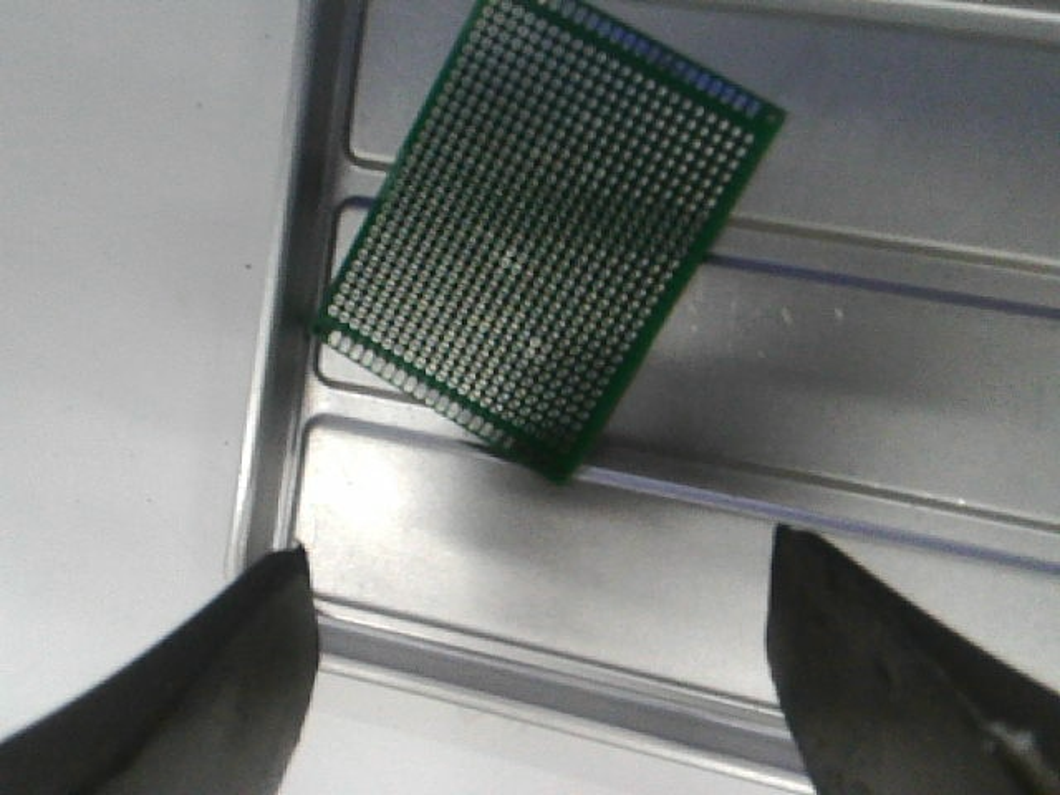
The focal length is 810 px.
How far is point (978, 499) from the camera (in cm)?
14.9
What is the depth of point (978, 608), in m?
0.151
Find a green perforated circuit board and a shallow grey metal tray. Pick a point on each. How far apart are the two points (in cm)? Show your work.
Green perforated circuit board: at (572, 169), depth ≈ 15.4 cm
Shallow grey metal tray: at (848, 380), depth ≈ 15.1 cm
Offset in the image plane ≈ 6.4 cm
Depth offset = 15.4 - 15.1 = 0.3 cm
Total distance = √(offset in the image plane² + depth offset²) = √(6.4² + 0.3²) = 6.4 cm
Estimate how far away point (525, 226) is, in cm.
15.7
